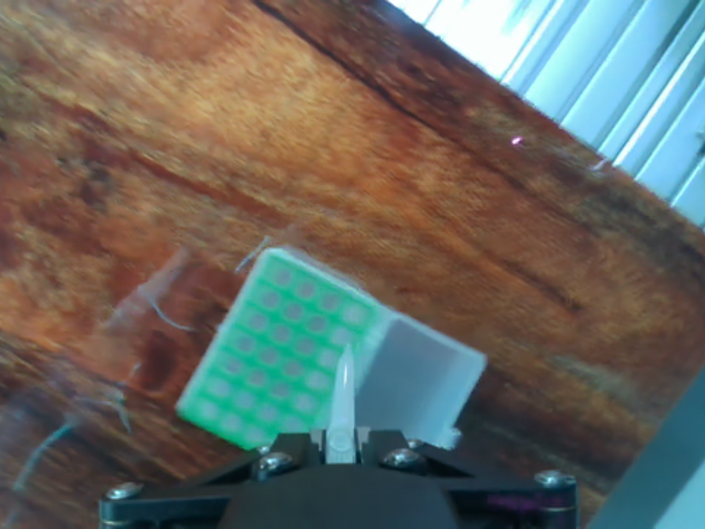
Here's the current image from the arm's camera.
<question>Quick check: how far is the spot at <582, 216> from the spot at <287, 56>?
a) 17 cm b) 29 cm</question>
<answer>b)</answer>
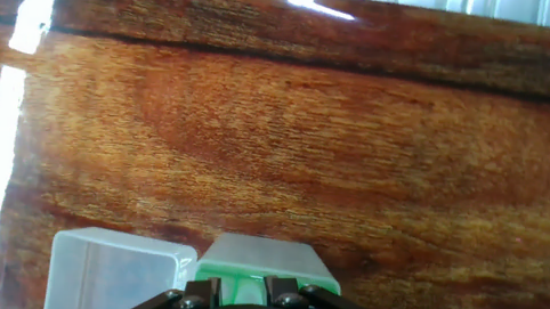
<question>Quick check: how far is the spot at <321, 149> from the spot at <338, 236>?
a) 7 cm b) 2 cm c) 5 cm d) 3 cm</question>
<answer>a)</answer>
